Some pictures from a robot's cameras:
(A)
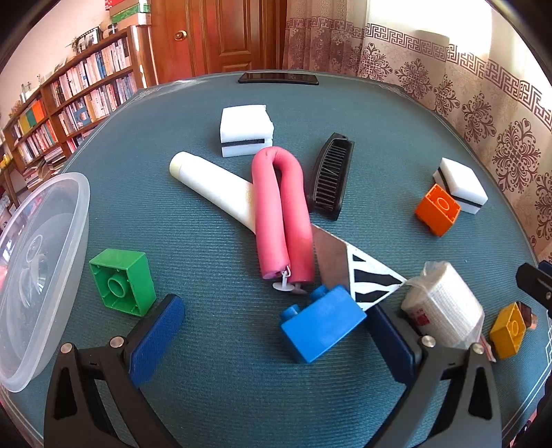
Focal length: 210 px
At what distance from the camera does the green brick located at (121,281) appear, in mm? 88mm
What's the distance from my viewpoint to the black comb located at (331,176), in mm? 150mm
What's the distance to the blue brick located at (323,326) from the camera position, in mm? 74mm
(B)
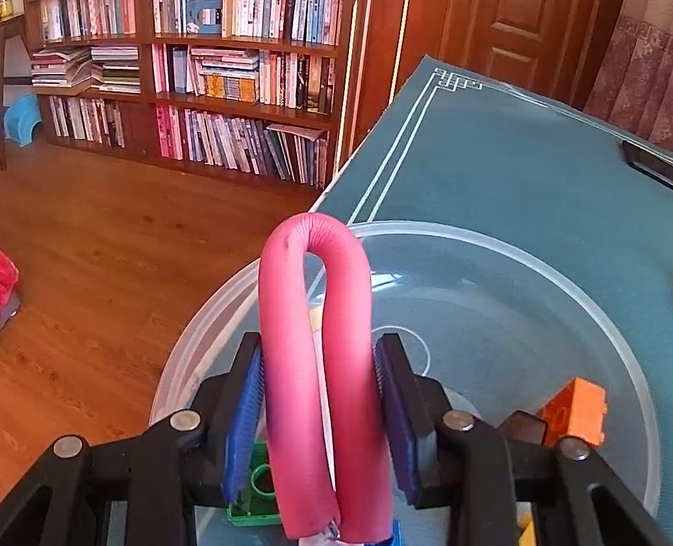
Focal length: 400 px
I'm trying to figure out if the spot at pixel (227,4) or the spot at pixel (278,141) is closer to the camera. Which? the spot at pixel (227,4)
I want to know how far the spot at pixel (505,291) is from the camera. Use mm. 211mm
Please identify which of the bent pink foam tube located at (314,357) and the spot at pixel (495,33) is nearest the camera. the bent pink foam tube located at (314,357)
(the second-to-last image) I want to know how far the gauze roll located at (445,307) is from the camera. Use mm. 73mm
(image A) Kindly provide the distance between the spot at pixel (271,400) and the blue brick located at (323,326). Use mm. 50mm
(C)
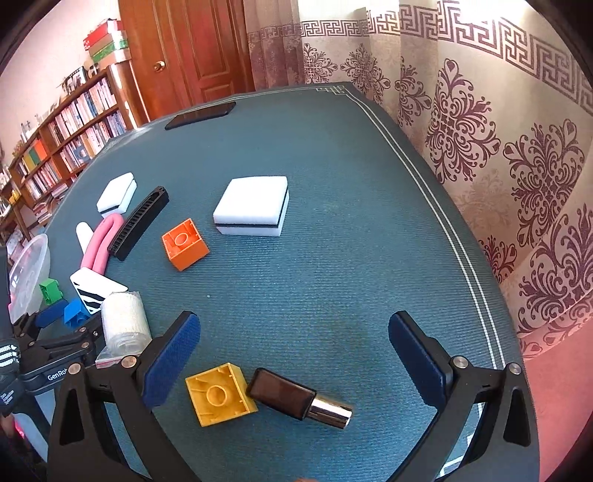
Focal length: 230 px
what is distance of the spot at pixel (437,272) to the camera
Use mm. 154mm
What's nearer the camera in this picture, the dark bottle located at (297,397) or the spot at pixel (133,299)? the dark bottle located at (297,397)
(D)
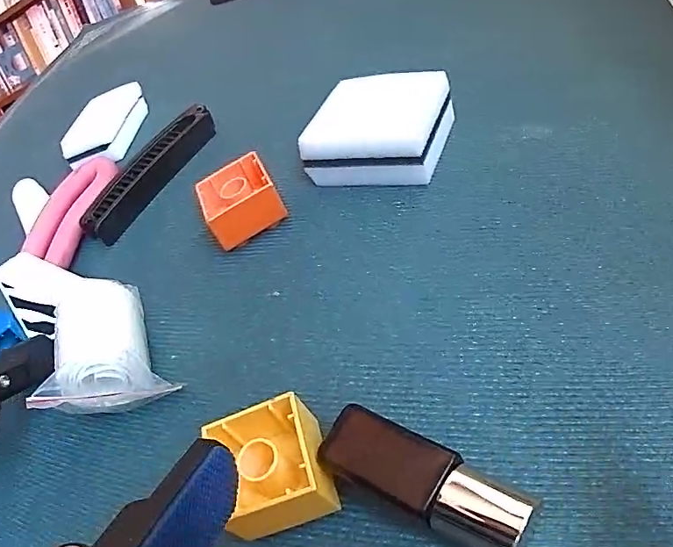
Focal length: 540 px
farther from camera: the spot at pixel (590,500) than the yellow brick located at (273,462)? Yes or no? no
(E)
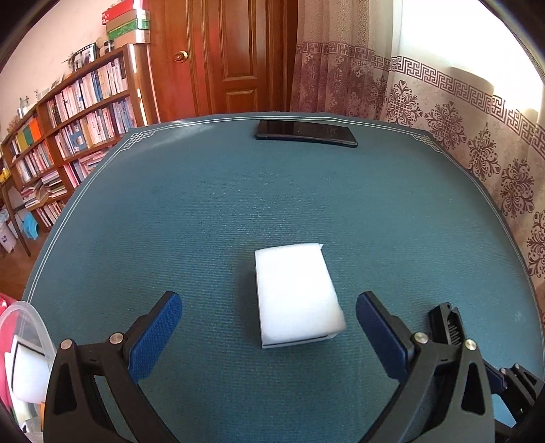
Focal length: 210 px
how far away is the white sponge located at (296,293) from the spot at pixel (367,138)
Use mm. 331mm
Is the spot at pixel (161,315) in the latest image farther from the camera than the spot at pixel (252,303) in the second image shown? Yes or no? no
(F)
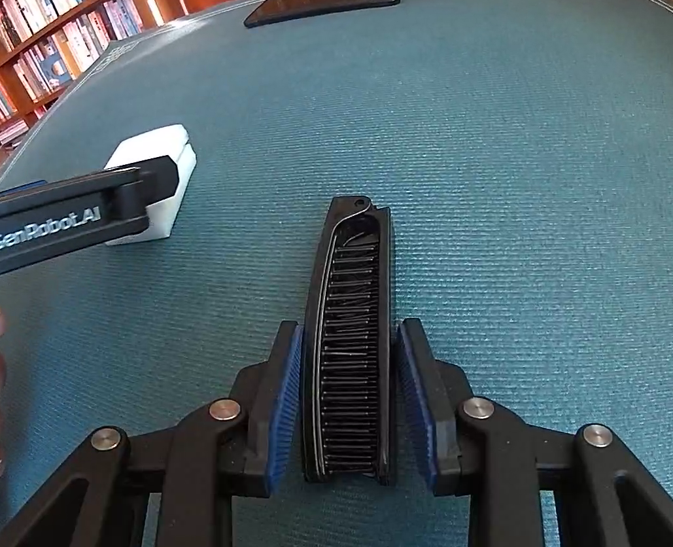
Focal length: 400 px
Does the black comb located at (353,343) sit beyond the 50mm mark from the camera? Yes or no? yes
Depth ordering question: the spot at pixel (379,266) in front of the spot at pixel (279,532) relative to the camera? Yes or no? no
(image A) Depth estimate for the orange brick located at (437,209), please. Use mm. 121mm
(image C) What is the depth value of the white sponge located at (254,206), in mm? 177mm
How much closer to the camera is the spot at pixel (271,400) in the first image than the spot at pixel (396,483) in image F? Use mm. 23mm
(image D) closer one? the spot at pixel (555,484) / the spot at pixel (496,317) the spot at pixel (555,484)
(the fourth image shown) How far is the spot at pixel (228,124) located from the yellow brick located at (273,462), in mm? 233mm
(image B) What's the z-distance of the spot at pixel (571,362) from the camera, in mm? 188mm
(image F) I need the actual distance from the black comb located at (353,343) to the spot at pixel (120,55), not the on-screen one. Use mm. 574mm
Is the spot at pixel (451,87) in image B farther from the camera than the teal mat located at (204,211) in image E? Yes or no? yes
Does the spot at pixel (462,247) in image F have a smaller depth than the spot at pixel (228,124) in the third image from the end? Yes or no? yes
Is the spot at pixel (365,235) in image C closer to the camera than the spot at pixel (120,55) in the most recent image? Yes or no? yes
